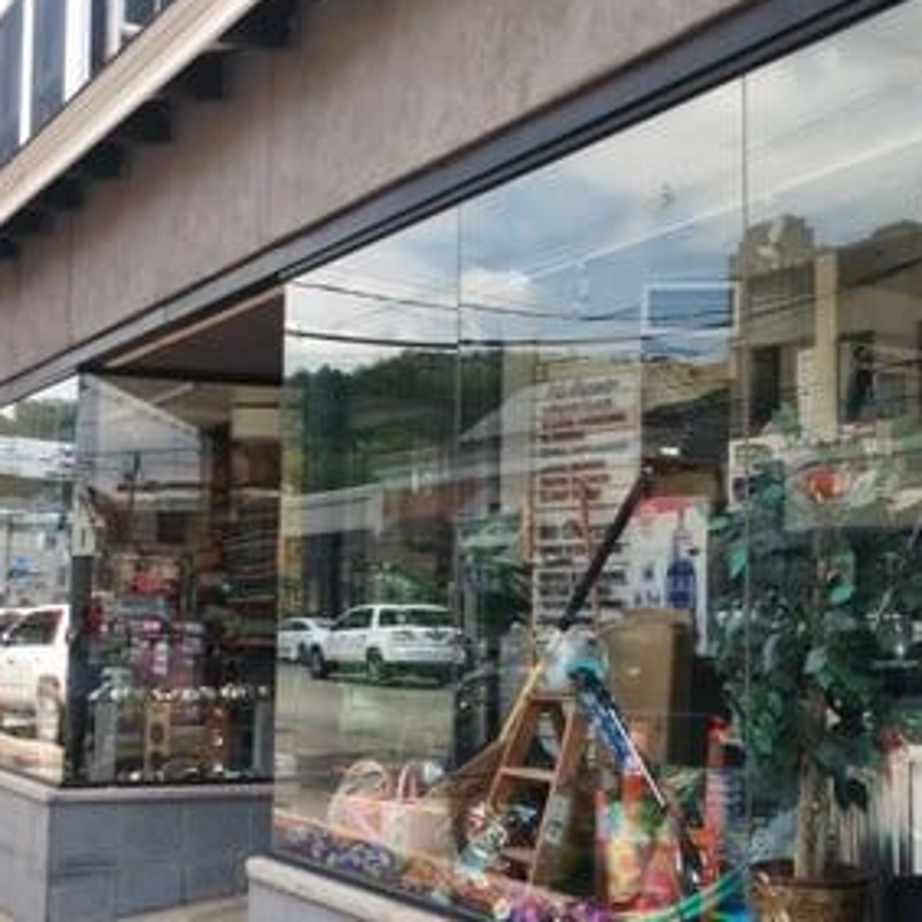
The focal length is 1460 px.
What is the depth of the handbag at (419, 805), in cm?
524.8
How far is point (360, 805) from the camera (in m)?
5.559
